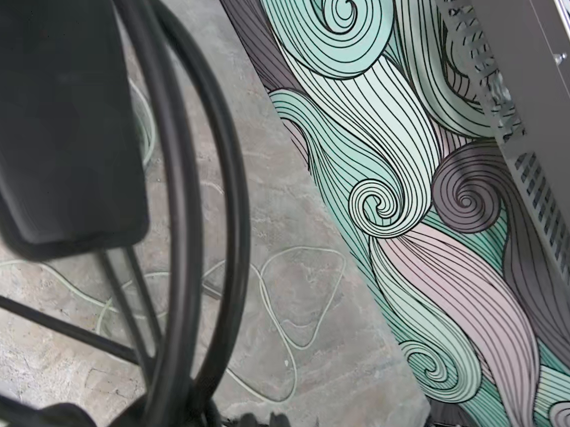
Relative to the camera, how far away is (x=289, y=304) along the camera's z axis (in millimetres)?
555

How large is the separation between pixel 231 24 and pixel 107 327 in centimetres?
56.5

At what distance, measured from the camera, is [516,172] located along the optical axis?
34.9 cm

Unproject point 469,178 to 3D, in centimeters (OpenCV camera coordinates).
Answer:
(27.3, -4.7, 53.5)

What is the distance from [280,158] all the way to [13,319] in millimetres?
455

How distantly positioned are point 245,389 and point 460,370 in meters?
0.44

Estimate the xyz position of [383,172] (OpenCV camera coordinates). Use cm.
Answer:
(17.0, -6.5, 61.4)

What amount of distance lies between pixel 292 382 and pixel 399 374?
0.28 meters

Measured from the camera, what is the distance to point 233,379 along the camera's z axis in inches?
17.89

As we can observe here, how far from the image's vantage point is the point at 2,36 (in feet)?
0.22

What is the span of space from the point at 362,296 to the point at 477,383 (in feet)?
0.84

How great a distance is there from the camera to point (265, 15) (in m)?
0.63

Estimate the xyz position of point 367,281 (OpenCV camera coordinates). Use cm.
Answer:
(16.9, 13.6, 71.4)

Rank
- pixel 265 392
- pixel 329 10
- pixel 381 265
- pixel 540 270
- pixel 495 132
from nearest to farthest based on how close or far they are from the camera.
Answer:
1. pixel 495 132
2. pixel 265 392
3. pixel 540 270
4. pixel 329 10
5. pixel 381 265

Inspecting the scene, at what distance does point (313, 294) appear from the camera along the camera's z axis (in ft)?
1.95

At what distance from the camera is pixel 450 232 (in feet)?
1.91

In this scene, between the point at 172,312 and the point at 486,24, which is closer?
the point at 172,312

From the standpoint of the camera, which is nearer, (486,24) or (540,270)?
(486,24)

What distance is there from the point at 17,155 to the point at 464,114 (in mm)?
552

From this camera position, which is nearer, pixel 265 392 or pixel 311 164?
pixel 265 392

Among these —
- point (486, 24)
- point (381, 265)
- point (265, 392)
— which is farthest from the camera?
point (381, 265)

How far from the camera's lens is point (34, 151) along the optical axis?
64 mm

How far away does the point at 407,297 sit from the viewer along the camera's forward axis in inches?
26.63
